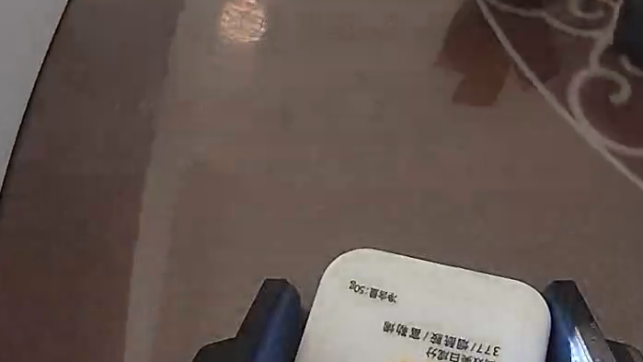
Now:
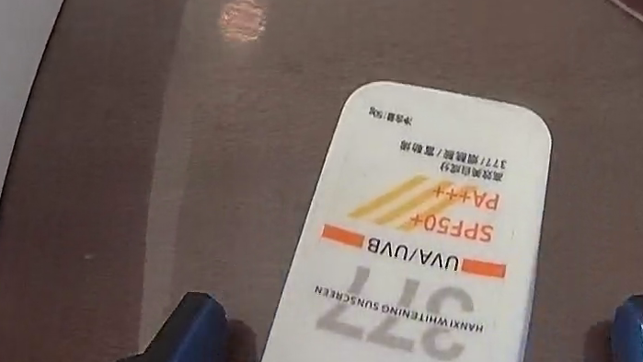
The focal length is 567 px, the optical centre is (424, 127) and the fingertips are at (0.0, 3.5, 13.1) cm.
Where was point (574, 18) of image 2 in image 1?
[598, 197]
